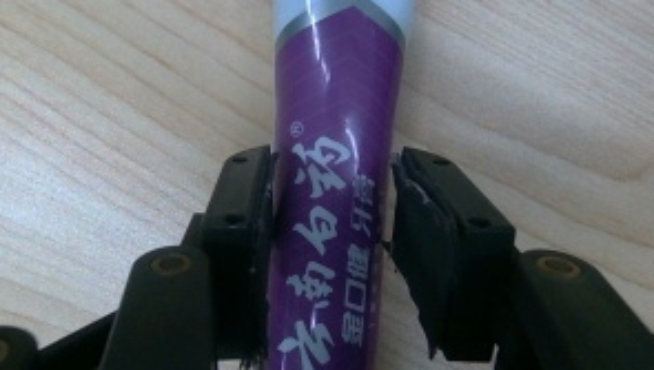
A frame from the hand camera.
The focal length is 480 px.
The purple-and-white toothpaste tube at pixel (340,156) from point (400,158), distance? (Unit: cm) 1.3
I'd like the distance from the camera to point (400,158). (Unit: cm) 10.1
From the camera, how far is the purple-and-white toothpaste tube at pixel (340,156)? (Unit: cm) 10.5
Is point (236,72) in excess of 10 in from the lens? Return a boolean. false
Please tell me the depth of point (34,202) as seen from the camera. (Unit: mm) 126
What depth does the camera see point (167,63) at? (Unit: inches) 5.0
